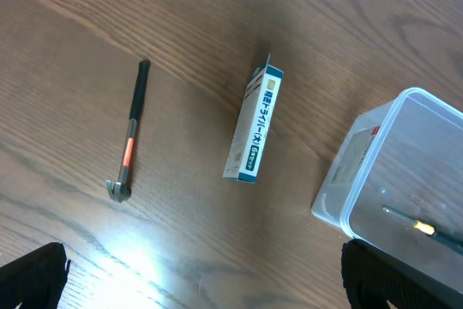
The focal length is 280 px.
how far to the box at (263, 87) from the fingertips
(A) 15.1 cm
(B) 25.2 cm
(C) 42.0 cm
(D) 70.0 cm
B

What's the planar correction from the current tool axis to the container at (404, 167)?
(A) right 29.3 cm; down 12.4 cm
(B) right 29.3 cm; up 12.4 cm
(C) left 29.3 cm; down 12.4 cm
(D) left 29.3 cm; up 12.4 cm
A

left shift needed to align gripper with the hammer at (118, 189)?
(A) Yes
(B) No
A

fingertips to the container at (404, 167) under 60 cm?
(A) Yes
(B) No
A

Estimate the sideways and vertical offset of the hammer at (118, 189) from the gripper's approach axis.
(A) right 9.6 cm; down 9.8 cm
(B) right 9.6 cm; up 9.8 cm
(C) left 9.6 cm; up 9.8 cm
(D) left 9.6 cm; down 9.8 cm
D

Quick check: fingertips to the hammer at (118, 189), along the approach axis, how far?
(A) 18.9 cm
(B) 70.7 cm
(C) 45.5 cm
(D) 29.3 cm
A

